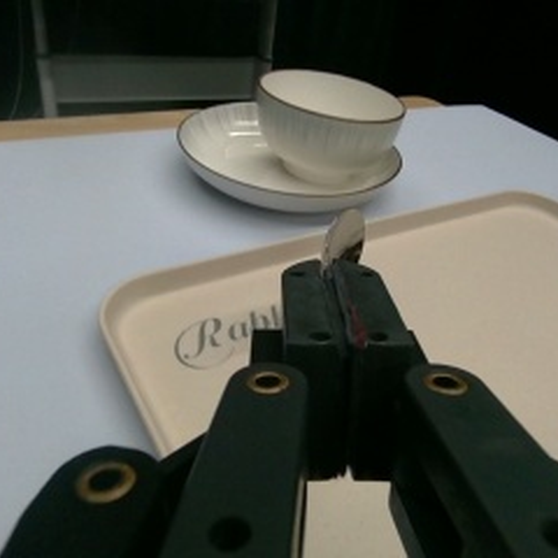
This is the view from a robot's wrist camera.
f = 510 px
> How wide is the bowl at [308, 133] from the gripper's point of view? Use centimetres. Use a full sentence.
Measured across, the bowl at [308, 133] comes to 10.0 cm.
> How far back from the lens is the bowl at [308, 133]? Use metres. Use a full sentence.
The bowl at [308, 133] has a depth from the camera of 0.355 m.
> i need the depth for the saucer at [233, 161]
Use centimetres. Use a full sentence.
Seen from the camera, the saucer at [233, 161] lies at a depth of 42.1 cm.
